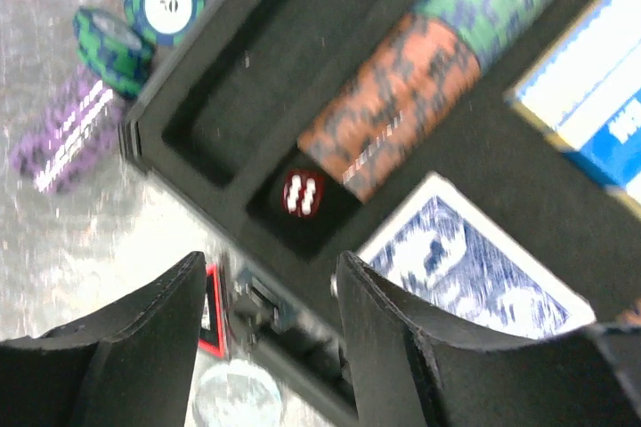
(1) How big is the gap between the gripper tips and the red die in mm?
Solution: 41 millimetres.
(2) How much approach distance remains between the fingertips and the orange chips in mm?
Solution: 45 millimetres.
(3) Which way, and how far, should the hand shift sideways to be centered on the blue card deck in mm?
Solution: 84 millimetres right.
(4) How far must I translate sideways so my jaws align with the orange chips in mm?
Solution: 45 millimetres right.
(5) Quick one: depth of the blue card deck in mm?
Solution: 162 millimetres.
